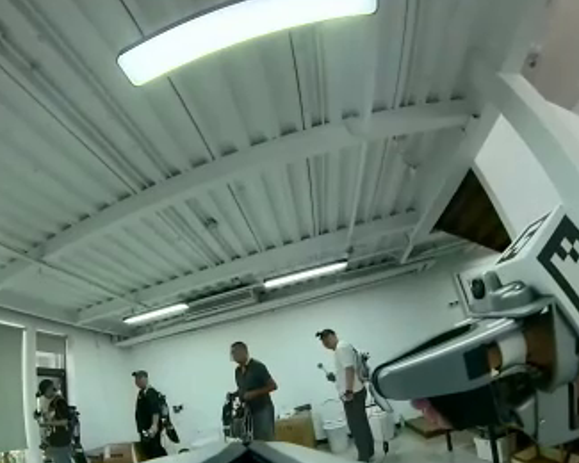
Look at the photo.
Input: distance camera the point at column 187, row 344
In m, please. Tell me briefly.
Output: Maybe 4.56 m.
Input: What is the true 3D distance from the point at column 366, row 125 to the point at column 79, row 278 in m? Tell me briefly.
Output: Looks like 3.27 m.
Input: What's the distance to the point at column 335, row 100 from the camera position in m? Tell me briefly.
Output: 2.04 m.
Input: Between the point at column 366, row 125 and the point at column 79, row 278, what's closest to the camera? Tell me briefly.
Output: The closer one is the point at column 366, row 125.
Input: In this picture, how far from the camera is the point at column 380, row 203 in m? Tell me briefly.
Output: It's 3.42 m away.
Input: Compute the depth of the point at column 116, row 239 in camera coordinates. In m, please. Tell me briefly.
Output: I'd estimate 2.53 m.
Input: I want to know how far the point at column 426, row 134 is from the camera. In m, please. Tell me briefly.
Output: The point at column 426, row 134 sits about 2.54 m away.
